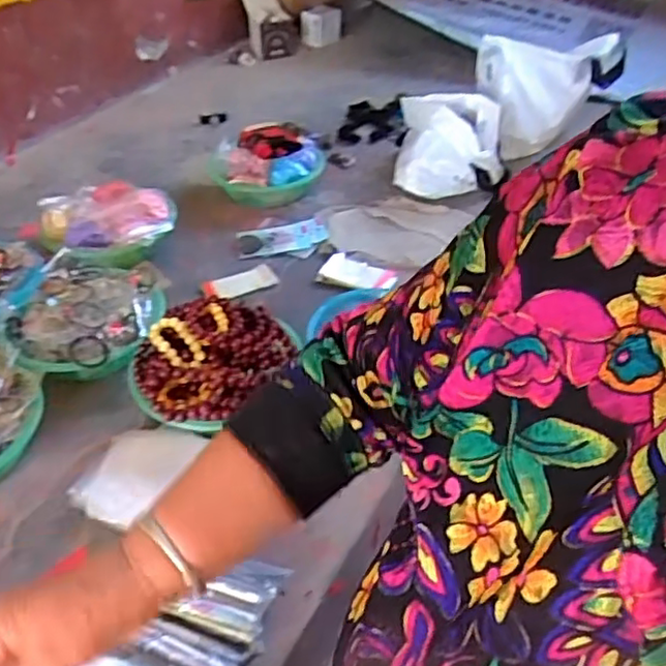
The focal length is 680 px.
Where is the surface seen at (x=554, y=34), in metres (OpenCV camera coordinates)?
(0.708, -0.952, 2.181)

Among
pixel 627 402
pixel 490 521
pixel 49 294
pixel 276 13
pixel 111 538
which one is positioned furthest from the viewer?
pixel 276 13

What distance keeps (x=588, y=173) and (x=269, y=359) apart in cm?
70.9

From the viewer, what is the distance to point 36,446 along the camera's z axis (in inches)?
35.72

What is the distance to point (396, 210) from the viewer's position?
1439mm

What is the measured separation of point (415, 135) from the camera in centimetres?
147.4

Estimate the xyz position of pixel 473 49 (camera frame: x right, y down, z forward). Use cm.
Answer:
(45.5, -92.2, 222.0)

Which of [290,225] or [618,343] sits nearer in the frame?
[618,343]

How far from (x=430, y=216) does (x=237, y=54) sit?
111.9 centimetres

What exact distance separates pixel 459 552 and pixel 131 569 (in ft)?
0.68

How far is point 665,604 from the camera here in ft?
0.54

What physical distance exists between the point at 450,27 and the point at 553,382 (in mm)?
2206

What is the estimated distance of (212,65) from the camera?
2.14m

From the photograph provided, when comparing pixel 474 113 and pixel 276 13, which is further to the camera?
pixel 276 13

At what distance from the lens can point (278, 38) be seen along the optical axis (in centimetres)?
217.8

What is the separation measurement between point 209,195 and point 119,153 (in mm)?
325

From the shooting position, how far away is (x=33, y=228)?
1.38m

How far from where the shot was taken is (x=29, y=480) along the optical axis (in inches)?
34.59

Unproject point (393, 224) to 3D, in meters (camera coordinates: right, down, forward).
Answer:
(0.123, -0.219, 1.386)

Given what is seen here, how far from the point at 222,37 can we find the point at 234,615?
2002 mm

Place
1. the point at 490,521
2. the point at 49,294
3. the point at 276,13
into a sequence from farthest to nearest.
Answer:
the point at 276,13
the point at 49,294
the point at 490,521

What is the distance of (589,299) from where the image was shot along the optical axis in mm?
244

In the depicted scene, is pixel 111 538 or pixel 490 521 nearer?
pixel 490 521
